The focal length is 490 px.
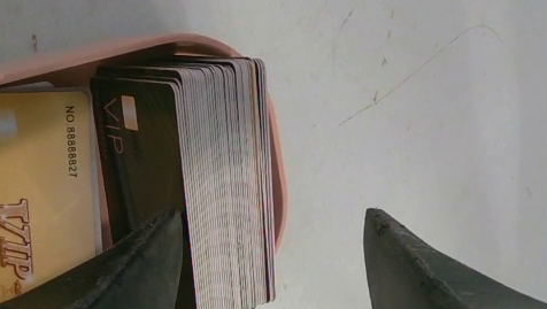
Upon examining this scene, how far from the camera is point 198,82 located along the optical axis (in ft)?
0.462

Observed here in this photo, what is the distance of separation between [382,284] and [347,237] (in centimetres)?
16.7

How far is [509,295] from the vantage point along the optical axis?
8.1 cm

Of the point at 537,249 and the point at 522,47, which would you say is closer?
the point at 522,47

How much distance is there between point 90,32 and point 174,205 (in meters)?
0.074

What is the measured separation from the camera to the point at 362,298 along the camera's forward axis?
0.303 m

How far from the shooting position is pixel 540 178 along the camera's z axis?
1.411ft

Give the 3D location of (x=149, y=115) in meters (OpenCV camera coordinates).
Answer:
(-0.037, -0.012, 0.148)

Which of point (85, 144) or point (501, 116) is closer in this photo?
point (85, 144)

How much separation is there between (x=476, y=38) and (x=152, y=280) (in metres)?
0.291

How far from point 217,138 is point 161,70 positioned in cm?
2.5

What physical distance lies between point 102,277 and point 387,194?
231mm

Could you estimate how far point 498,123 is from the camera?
1.197ft

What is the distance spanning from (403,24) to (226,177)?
6.86 inches

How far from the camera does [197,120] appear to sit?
0.467 feet

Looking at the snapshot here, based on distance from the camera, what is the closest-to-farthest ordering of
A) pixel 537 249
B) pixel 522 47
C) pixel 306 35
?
pixel 306 35
pixel 522 47
pixel 537 249

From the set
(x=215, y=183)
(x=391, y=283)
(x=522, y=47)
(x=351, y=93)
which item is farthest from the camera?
(x=522, y=47)

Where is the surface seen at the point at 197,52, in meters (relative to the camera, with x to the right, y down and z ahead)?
(-0.027, -0.036, 0.174)

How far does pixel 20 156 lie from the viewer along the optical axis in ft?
0.513

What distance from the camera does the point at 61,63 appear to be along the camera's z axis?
15.9 cm

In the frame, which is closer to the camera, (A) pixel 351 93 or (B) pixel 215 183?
(B) pixel 215 183

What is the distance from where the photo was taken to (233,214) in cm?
15.7

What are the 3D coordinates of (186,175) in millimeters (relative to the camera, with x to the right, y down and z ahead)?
(-25, 6, 143)
